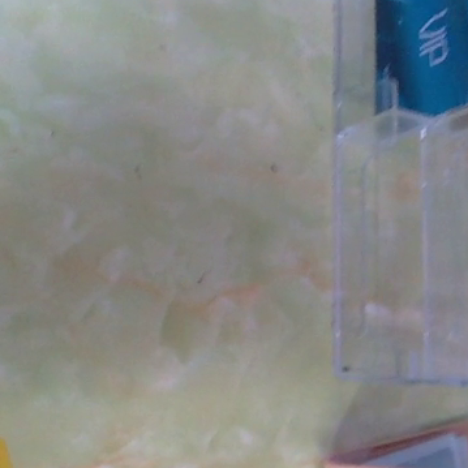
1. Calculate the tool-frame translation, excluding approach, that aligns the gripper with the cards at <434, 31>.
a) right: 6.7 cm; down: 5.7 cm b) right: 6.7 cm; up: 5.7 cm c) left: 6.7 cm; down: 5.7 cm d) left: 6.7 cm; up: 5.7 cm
b)
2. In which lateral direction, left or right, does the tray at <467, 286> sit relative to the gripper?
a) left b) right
b)
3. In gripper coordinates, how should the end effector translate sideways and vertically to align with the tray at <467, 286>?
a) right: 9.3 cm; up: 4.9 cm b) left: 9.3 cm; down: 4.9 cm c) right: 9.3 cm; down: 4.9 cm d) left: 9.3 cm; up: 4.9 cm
c)
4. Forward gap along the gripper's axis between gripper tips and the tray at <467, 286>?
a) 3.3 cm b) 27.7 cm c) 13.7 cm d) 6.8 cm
c)
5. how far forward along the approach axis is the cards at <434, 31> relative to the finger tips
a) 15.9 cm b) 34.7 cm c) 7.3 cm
a)
